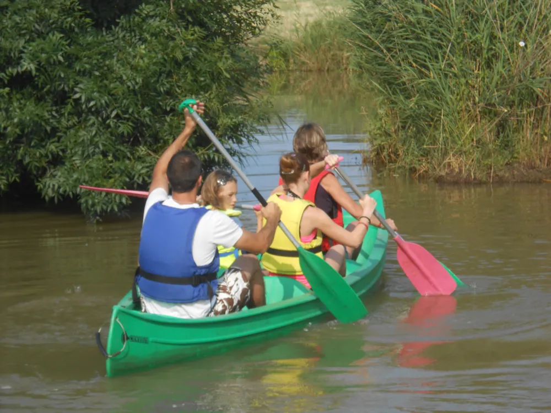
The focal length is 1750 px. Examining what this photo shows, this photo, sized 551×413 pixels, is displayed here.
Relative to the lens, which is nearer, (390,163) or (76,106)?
(76,106)

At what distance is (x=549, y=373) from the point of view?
9734 millimetres

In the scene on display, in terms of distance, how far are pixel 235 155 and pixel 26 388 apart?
10603mm

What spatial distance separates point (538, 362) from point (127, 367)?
2372 millimetres

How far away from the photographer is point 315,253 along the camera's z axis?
39.5 ft

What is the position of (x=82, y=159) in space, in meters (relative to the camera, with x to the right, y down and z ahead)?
(-1.92, -0.47, 17.42)

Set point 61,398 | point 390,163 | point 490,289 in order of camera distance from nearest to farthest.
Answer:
point 61,398 < point 490,289 < point 390,163

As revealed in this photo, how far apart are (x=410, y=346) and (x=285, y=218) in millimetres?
1328

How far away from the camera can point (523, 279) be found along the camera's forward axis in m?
13.8

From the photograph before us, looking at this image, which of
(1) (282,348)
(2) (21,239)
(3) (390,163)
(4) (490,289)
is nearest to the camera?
(1) (282,348)

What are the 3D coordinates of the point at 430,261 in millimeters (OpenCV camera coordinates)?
(1187, 425, 13453)

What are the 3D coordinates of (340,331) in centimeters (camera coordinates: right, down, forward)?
(43, 83, 1162)

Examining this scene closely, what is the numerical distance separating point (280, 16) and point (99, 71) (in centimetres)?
323

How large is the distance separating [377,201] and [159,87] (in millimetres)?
2792

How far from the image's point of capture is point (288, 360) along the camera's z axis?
1050cm

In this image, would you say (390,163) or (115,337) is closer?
(115,337)

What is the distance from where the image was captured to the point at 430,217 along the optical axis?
719 inches

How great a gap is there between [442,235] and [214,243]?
7.29 meters

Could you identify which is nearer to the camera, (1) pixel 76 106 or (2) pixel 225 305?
(2) pixel 225 305

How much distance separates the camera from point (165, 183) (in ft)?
37.3

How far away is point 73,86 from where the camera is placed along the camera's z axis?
17.4 m

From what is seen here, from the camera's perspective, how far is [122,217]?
738 inches

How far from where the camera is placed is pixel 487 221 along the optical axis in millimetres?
17719
